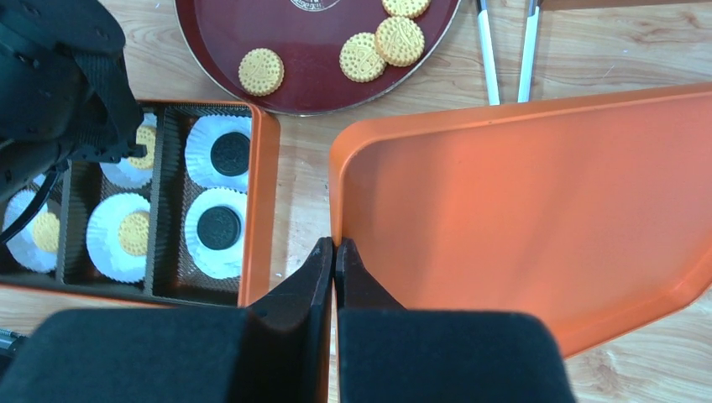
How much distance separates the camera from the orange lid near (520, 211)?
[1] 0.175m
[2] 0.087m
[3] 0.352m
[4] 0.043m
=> [1]
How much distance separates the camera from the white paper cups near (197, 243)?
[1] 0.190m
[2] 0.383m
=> [2]
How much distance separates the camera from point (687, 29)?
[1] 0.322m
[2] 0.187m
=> [1]
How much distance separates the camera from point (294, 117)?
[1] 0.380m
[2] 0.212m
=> [1]
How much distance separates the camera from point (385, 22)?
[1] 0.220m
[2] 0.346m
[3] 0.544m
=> [2]
